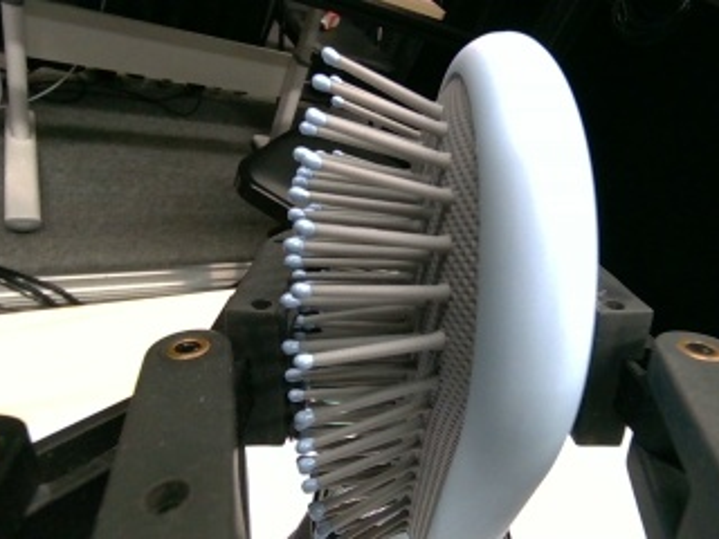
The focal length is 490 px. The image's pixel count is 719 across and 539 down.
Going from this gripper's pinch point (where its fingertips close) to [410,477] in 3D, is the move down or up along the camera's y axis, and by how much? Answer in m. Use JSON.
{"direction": "down", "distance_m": 0.036}

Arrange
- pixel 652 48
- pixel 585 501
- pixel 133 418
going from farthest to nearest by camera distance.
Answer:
pixel 652 48, pixel 585 501, pixel 133 418

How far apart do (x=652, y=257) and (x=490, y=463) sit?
1.09m

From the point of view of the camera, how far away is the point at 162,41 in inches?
54.92

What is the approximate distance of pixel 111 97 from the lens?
5.765 feet

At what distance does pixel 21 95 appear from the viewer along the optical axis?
1295 mm

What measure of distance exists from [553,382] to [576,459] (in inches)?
15.47

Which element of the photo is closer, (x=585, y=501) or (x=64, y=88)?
(x=585, y=501)

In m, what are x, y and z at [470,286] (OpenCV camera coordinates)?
(0.017, 0.003, 0.072)

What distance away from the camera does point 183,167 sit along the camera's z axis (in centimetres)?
161.8

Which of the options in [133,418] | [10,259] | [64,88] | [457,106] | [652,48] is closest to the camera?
[133,418]

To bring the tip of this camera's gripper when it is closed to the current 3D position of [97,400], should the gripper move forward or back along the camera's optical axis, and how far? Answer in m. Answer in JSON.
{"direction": "forward", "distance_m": 0.206}

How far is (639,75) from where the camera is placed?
96.5 cm

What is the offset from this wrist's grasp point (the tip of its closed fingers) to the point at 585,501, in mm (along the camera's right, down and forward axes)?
(160, 179, 257)

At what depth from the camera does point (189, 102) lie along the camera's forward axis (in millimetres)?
1935

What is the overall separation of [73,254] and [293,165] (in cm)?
60.8

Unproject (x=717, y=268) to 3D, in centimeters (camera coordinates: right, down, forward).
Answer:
(69.6, -0.2, 90.3)

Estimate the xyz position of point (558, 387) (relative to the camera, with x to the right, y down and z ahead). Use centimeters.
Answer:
(2.7, 1.6, 6.5)

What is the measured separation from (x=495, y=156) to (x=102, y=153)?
5.542ft

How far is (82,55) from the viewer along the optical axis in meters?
1.35

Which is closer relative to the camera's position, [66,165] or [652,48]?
[652,48]

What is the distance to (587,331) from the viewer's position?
6.5cm

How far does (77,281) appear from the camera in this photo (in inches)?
45.58

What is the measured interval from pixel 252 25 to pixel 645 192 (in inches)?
58.73

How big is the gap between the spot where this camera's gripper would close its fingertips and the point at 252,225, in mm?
1462

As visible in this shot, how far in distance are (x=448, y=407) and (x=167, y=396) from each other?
0.04 m

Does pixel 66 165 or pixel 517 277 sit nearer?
pixel 517 277
